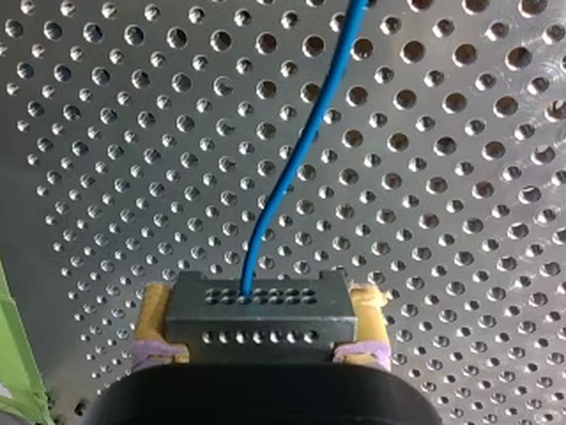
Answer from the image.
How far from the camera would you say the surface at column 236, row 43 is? 23.1 centimeters.
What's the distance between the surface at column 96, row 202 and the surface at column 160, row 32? 10.8 centimeters.
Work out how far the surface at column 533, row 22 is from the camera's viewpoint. 20.7 centimeters.
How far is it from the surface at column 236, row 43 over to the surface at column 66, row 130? 10.4 centimeters.
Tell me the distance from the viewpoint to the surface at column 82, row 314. 35.1 centimeters.
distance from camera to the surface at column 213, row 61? 23.7 centimeters.
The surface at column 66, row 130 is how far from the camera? 27.1 centimeters.
